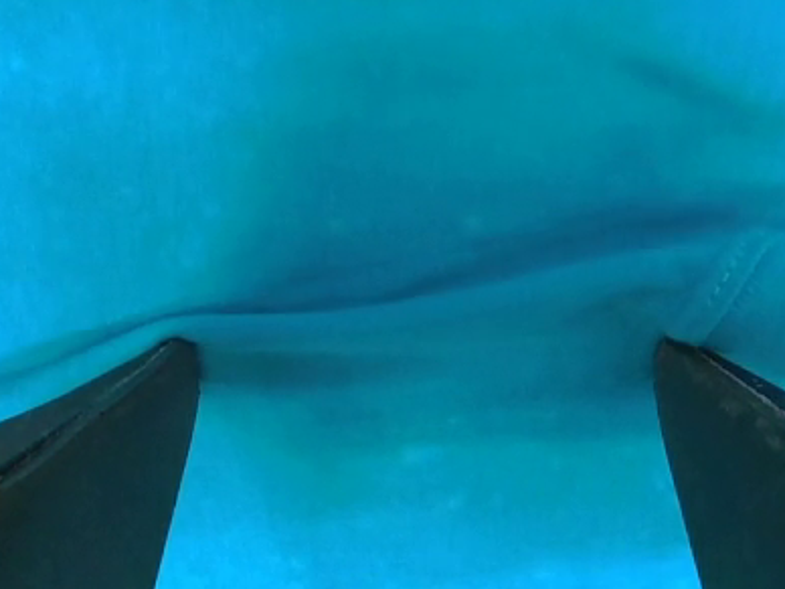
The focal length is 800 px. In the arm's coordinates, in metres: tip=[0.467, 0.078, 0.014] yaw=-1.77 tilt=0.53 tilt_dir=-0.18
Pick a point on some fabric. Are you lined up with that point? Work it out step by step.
Fabric: at (429, 88)
Going straight down, the gripper lands at: (423, 357)
Error right in the picture: about 0.001 m
Error up in the picture: about 0.050 m
Picture right, in the arm's axes = (cos(yaw), sin(yaw)) = (cos(-1.77), sin(-1.77)) = (-0.198, -0.980)
Picture up, in the arm's axes = (-sin(yaw), cos(yaw)) = (0.980, -0.198)
Move = error right * picture right + error up * picture up = 0.001 * (-0.198, -0.980) + 0.050 * (0.980, -0.198) = (0.049, -0.011) m
Target = tip + move = (0.467, 0.078) + (0.049, -0.011) = (0.516, 0.067) m
Distance to move = sqrt(0.049^2 + (-0.011)^2) = 0.050 m
Lined up (within 0.02 m)? 0.050 >= 0.02, so no
